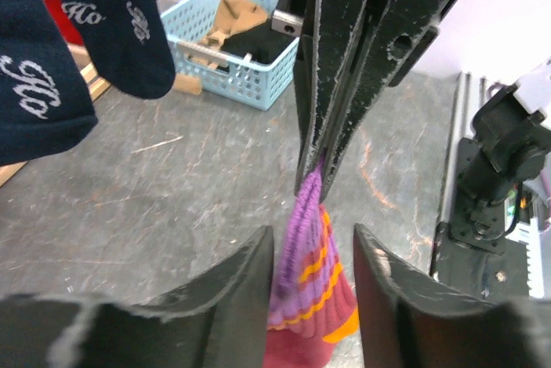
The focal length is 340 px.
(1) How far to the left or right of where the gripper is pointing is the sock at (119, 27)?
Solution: Left by 14.6 cm
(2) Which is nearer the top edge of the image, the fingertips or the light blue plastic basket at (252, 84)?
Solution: The light blue plastic basket at (252, 84)
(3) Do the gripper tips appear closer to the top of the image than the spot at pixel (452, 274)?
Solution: Yes
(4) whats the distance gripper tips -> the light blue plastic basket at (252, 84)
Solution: 39.5 cm
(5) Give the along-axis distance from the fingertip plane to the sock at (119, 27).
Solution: 17.6 cm
